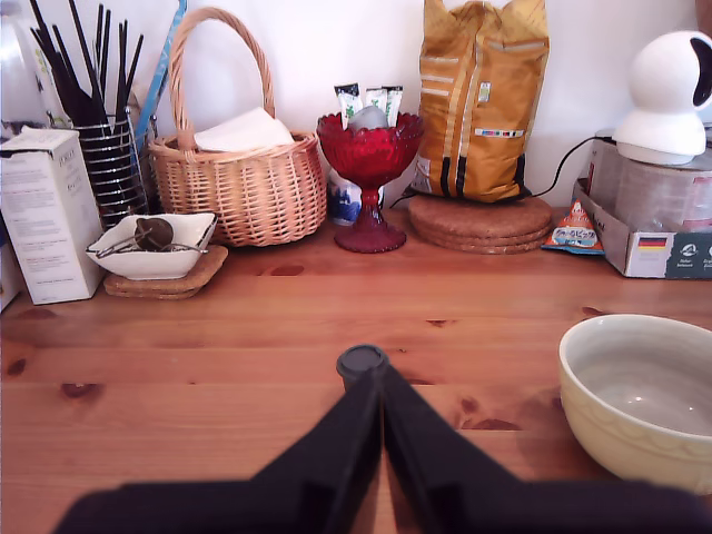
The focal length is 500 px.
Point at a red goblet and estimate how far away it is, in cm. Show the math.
Location: (369, 158)
Opposite edges: (370, 130), (370, 251)
Size in the image = 251 - 130 = 121 px
True size: about 16.0 cm
Distance = focal length * true size / size in the image = 500 * 16.0 / 121 = 66.1 cm
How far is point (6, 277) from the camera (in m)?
0.56
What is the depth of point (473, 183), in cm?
71.7
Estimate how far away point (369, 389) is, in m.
0.12
